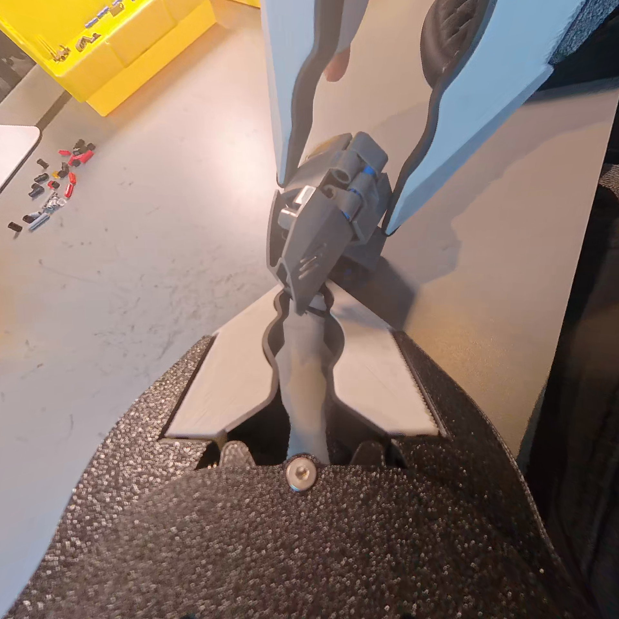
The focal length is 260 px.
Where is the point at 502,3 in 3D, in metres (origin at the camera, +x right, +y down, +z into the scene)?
(0.046, -0.073, 0.062)

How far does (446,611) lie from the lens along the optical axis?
37mm

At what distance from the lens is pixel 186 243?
21.5 cm

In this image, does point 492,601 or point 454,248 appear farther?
point 454,248

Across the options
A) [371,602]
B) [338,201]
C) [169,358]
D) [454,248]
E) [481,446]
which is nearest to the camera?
[371,602]

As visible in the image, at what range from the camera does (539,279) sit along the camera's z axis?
141 millimetres

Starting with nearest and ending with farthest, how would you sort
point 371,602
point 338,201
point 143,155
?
point 371,602 → point 338,201 → point 143,155

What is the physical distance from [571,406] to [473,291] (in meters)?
0.067

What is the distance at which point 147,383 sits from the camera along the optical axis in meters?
0.180

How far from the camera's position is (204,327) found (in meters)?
0.184

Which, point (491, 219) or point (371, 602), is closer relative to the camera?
point (371, 602)

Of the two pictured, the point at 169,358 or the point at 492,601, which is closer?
the point at 492,601

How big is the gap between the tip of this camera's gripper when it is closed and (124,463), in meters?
0.115

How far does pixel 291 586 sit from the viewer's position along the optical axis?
0.128 feet

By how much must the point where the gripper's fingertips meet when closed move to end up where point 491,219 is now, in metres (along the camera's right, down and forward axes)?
(0.111, -0.041, 0.006)

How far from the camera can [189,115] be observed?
0.904 feet

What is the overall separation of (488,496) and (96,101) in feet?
1.529

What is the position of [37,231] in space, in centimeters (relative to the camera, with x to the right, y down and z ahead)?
(-28.5, -8.2, 27.2)

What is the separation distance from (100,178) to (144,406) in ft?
1.052

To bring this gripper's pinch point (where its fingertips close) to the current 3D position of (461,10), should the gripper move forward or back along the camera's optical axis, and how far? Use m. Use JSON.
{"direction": "forward", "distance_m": 0.042}

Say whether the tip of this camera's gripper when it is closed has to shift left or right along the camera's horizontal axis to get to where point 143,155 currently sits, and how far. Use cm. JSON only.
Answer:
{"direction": "left", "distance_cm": 17.3}

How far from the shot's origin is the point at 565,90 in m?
0.174

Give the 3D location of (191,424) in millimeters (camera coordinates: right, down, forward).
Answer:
(-30, 29, 65)

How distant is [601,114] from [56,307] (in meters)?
0.427

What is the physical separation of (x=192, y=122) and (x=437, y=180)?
285 millimetres

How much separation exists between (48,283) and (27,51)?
0.722 ft

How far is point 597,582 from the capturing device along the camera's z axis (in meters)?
0.076
